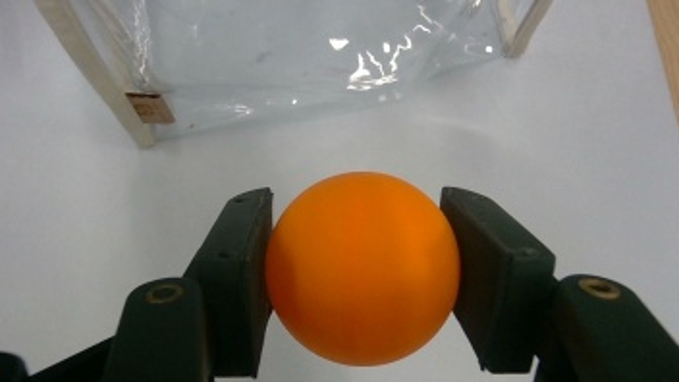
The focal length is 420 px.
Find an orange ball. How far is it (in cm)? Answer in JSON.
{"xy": [363, 269], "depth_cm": 8.3}
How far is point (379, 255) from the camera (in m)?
0.084
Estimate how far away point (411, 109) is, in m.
0.267
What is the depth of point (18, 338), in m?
0.262
